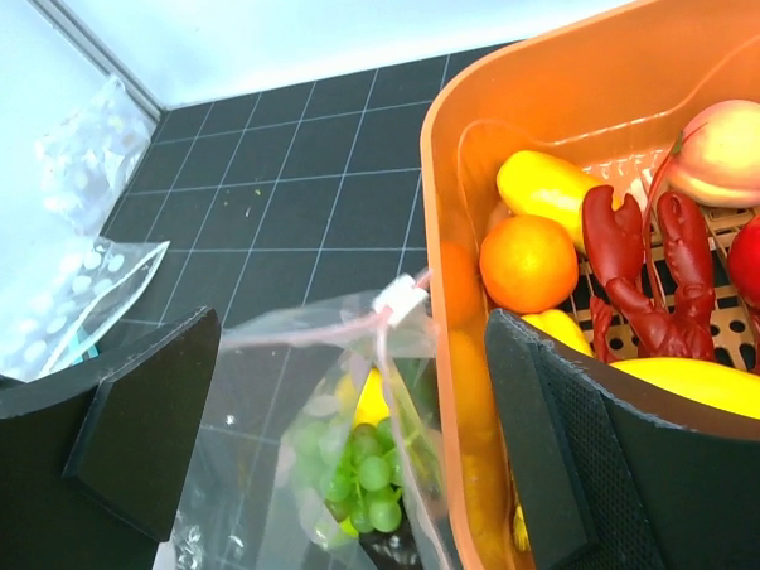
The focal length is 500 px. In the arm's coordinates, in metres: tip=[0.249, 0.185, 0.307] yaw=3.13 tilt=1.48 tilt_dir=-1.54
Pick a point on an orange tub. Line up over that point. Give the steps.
Orange tub: pixel (601, 91)
Spot straight below the gripper: (468, 437)
Offset right in the picture ≈ 0.127 m
Offset up in the picture ≈ 0.263 m
Picture right, in the arm's axes = (cos(yaw), sin(yaw)) = (cos(3.13), sin(3.13)) = (-1.000, 0.012)
Picture up, in the arm's axes = (-sin(yaw), cos(yaw)) = (-0.012, -1.000)
Move = offset right × picture right + offset up × picture up = 0.127 × (-1.000, 0.012) + 0.263 × (-0.012, -1.000) = (-0.130, -0.261) m
New position = tip + move = (0.249, 0.185) + (-0.130, -0.261) = (0.119, -0.076) m
Distance to move = √((-0.130)² + (-0.261)²) = 0.292 m
Lined up to begin with (within 0.02 m)? 0.292 ≥ 0.02, so no
